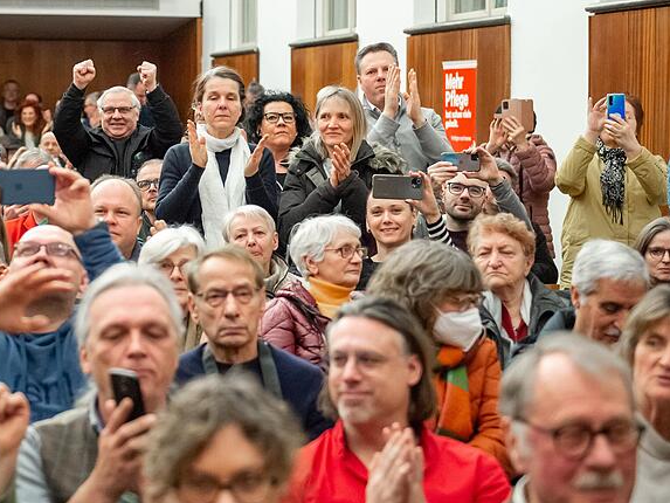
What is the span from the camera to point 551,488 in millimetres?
5253

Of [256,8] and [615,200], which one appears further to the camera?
[256,8]

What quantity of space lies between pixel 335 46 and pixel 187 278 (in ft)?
62.2

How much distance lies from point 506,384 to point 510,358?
10.4 feet

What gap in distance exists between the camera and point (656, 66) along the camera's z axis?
18203 mm

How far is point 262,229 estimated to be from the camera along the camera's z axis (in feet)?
37.3

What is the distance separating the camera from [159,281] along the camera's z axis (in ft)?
21.4

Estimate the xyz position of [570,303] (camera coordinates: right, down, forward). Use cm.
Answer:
(91, 20, 1060)

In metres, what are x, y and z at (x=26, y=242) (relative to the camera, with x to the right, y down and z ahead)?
(-0.96, -0.03, 8.50)

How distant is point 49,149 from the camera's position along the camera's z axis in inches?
822

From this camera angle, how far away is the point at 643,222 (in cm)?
1435

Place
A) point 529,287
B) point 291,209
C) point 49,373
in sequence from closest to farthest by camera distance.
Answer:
point 49,373 → point 529,287 → point 291,209

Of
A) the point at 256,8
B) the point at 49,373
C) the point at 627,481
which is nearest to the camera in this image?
the point at 627,481

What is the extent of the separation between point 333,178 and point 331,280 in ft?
6.08

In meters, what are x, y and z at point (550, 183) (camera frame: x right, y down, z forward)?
(1.26, -0.40, 16.10)

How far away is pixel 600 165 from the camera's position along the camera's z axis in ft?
47.6

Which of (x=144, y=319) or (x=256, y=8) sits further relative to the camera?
(x=256, y=8)

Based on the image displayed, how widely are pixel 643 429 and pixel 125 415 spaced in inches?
44.6

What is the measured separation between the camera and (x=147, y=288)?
6362 mm

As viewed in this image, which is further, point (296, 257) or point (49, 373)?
point (296, 257)

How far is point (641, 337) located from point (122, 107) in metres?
8.76

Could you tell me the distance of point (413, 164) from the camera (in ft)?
45.4

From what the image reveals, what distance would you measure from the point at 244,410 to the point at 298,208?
299 inches
